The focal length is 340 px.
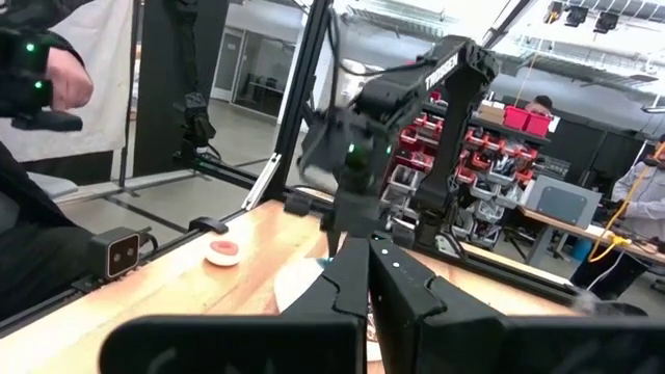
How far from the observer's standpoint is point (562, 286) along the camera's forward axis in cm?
70.8

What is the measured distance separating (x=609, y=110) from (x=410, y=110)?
4.275 meters

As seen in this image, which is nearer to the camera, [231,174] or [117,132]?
[231,174]

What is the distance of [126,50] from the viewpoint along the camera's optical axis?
2.030 meters

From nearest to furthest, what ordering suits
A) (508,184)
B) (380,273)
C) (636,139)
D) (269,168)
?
1. (380,273)
2. (269,168)
3. (508,184)
4. (636,139)

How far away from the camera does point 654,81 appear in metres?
3.348

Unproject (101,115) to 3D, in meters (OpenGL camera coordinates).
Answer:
(-1.417, 0.441, -2.015)

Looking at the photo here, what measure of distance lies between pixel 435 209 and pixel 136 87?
2.174 metres

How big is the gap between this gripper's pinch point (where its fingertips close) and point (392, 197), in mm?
2093

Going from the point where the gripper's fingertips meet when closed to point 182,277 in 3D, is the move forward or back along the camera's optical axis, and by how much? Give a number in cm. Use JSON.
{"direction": "forward", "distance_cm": 30.6}

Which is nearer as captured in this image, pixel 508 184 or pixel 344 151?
pixel 344 151

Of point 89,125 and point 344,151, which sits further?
point 89,125

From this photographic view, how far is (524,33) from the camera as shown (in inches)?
137.75

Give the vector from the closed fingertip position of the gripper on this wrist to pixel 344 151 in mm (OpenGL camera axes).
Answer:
(1, 61, -273)

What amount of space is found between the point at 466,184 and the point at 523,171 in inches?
13.76

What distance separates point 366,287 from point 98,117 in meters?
2.447

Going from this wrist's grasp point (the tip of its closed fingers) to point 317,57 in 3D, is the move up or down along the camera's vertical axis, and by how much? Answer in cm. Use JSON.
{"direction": "up", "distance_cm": 28.9}

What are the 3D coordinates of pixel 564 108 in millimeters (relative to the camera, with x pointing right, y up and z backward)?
(2518, 871, -3614)

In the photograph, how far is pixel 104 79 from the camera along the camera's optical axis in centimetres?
196.6

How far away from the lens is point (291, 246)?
573 mm

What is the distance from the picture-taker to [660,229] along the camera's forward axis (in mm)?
1908

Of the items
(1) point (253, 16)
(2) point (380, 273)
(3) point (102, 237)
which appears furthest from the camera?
(1) point (253, 16)

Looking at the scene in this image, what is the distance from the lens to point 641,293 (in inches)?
114.09

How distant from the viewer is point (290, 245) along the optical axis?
1.889 feet

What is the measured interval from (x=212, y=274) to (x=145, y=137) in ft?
7.455

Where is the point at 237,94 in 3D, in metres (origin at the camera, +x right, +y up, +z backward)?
(-1.301, 1.270, -4.494)

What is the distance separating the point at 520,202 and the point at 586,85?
101.68 inches
